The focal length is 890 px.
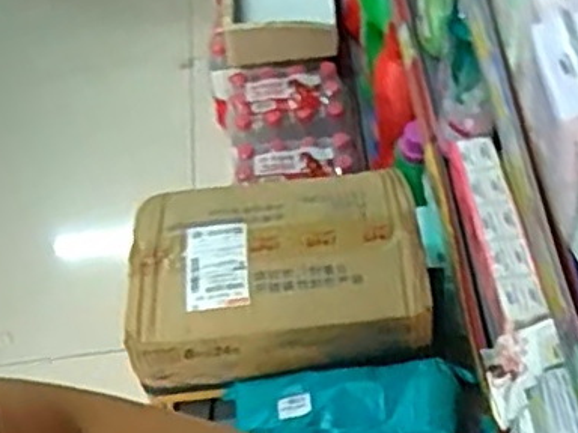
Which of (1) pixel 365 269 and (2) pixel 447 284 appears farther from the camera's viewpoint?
(2) pixel 447 284

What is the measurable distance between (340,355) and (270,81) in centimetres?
92.7

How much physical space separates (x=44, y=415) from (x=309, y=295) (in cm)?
74.3

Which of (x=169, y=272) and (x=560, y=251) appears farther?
(x=169, y=272)

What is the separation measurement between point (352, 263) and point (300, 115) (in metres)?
0.783

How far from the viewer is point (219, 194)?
4.006ft

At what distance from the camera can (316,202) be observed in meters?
1.193

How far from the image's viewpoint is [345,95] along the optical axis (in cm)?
182.0

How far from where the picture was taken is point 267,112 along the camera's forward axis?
6.056ft

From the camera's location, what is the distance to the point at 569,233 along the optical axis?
2.043 ft

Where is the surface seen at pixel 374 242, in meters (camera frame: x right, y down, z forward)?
(0.107, 0.033, 1.116)

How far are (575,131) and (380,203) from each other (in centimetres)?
61.2

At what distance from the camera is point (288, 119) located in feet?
6.032

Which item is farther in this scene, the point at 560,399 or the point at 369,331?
the point at 369,331

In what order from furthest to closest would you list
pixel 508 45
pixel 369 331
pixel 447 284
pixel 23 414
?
pixel 447 284, pixel 369 331, pixel 508 45, pixel 23 414

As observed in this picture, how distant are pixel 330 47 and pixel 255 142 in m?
0.277

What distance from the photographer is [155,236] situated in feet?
3.861

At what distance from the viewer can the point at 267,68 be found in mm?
1953

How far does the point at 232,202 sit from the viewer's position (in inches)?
47.12

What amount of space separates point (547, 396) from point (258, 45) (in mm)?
1257

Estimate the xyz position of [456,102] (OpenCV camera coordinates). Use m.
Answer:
(0.220, -0.148, 1.164)

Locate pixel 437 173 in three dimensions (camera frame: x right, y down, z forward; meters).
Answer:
(0.213, -0.061, 1.272)

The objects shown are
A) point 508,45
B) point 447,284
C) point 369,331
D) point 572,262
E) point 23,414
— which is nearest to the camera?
point 23,414
